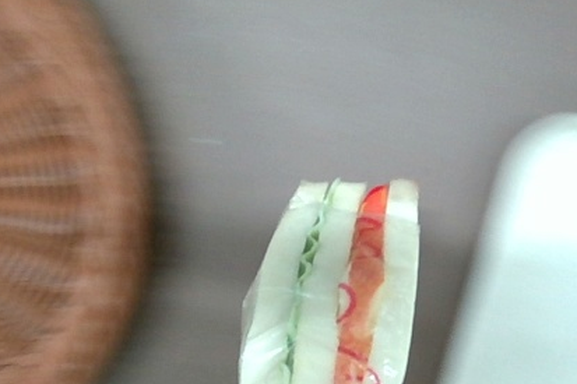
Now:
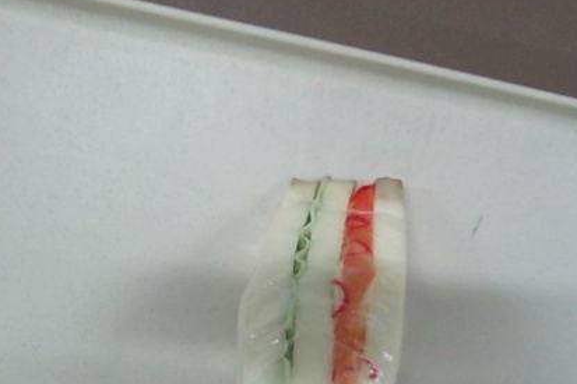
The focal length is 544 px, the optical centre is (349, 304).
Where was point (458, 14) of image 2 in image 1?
out of view
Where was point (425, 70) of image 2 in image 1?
out of view
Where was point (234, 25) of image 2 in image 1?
out of view
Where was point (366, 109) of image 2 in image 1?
out of view
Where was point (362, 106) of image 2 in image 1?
out of view
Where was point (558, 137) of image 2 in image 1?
out of view
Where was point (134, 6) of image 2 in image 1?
out of view
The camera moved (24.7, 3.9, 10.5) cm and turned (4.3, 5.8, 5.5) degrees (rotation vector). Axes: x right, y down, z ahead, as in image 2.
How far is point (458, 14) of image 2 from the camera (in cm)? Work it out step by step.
Match in image 1: out of view, so can't triangulate
Depth ≈ 20.6 cm
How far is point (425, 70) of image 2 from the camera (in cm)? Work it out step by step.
Match in image 1: out of view, so can't triangulate
Depth ≈ 20.3 cm
